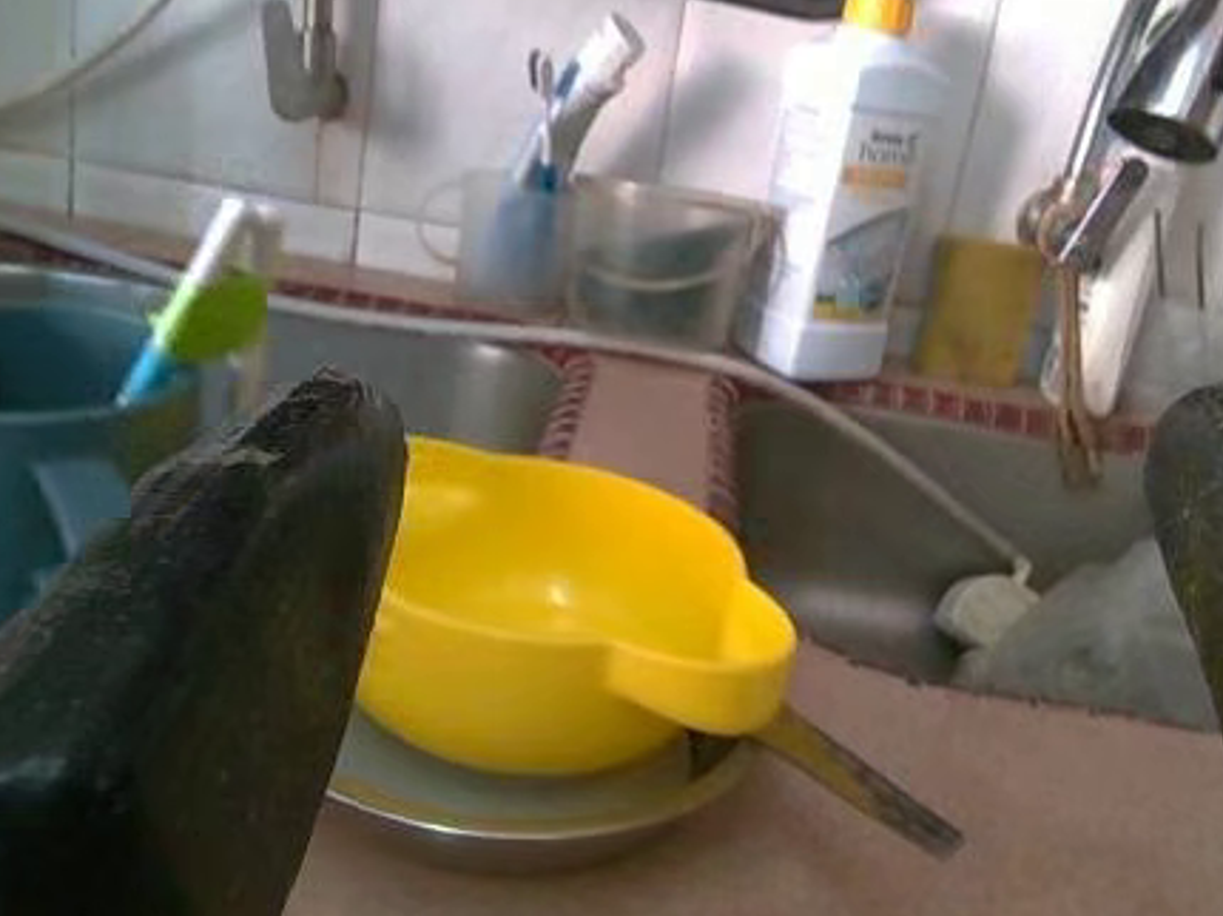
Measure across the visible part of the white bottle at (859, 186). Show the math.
Actual size ~ 8.3 cm
Endpoints: (775, 166), (913, 199)
Size in pixels = sqrt((913 - 775)**2 + (199 - 166)**2) = 142 px
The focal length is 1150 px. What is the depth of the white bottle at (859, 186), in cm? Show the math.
Depth = focal length * actual size / size in pixels = 1150 * 8.3 / 142 = 67.2 cm
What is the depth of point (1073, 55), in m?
0.717
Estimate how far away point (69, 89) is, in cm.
73.7
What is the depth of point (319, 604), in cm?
8.1
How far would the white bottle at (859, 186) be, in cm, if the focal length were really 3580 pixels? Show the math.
Depth = focal length * actual size / size in pixels = 3580 * 8.3 / 142 = 209.3 cm
